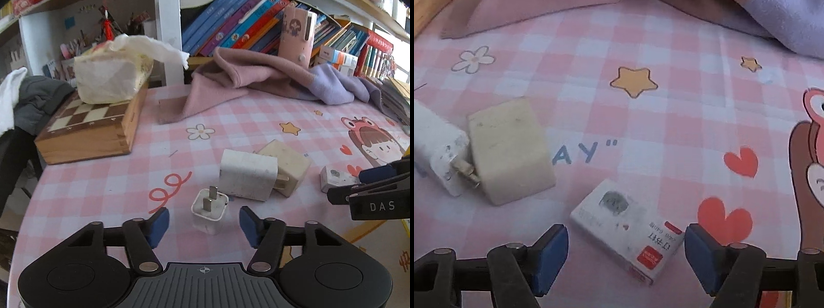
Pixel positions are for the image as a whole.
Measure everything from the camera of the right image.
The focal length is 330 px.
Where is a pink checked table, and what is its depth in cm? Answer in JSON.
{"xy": [679, 106], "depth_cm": 23.9}
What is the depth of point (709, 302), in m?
0.158
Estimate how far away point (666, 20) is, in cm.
30.6
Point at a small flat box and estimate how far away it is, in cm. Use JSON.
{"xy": [628, 230], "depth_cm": 16.6}
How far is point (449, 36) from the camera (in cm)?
28.2
